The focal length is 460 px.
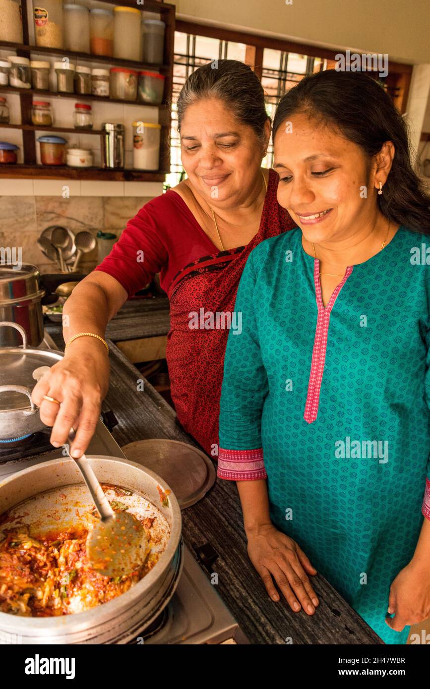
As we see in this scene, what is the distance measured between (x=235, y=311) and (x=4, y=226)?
2.05 metres

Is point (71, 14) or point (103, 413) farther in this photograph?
point (71, 14)

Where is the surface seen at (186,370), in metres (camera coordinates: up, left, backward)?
(-0.08, 0.09, -1.42)

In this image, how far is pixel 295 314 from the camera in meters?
0.99

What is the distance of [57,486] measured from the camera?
83cm

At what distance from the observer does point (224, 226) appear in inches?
53.3

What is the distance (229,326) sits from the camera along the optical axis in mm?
1331

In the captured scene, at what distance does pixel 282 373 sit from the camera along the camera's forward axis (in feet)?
3.25

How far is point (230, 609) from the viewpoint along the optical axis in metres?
0.78

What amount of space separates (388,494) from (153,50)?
2609 millimetres

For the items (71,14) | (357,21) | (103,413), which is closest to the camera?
(103,413)

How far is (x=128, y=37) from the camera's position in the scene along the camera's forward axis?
97.8 inches

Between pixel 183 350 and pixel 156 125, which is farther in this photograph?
pixel 156 125

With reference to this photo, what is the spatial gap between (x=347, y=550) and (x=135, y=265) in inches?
33.8

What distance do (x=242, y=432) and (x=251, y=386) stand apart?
0.11 meters

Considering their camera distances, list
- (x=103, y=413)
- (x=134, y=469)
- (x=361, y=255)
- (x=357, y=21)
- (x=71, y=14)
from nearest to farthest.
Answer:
(x=134, y=469), (x=361, y=255), (x=103, y=413), (x=71, y=14), (x=357, y=21)

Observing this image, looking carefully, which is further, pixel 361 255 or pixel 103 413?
pixel 103 413

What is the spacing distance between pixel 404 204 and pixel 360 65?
3.28 m

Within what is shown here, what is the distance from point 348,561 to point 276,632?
12.9 inches

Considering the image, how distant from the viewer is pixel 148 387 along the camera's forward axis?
5.13 feet

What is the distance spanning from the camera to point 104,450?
104cm

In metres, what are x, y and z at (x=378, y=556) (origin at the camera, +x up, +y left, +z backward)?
(-0.46, -0.36, -1.00)

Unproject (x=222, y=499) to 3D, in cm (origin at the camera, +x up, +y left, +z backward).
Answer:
(-36, -2, -106)
